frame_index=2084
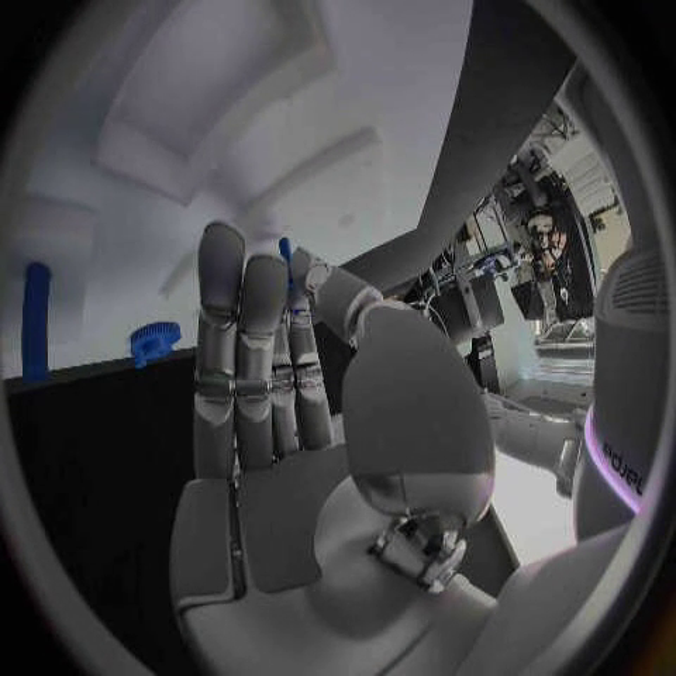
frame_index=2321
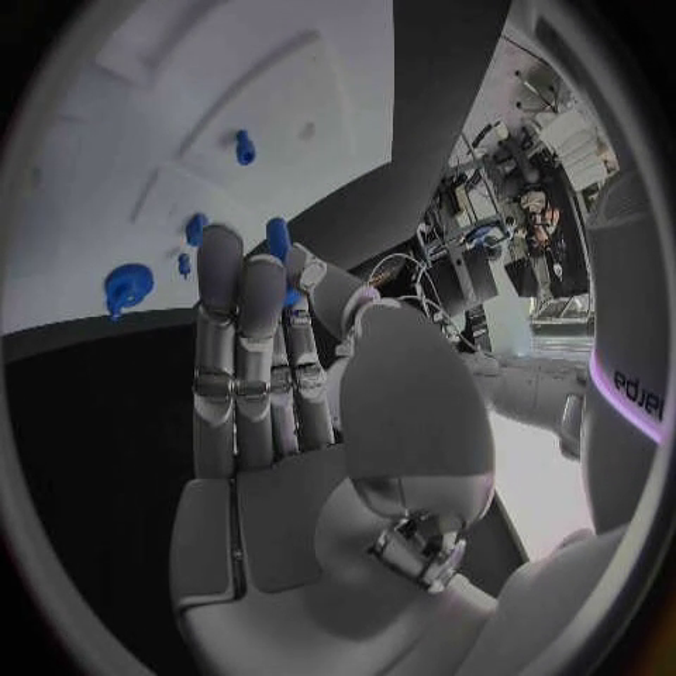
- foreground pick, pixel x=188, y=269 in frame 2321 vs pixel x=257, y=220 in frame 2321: pixel x=188, y=269 in frame 2321
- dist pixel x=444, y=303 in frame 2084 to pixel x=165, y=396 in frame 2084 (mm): 1542
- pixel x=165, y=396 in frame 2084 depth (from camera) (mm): 518
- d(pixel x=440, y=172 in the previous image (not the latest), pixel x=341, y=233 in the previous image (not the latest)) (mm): 101
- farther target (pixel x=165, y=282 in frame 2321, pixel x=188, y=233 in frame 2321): pixel x=165, y=282 in frame 2321
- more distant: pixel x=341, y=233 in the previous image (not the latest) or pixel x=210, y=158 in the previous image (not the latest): pixel x=341, y=233 in the previous image (not the latest)
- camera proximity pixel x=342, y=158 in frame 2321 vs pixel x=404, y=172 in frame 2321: pixel x=342, y=158 in frame 2321
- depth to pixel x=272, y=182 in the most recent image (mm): 158
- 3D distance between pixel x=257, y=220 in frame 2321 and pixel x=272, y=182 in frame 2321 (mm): 54
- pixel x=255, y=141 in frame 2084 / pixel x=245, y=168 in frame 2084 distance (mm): 13
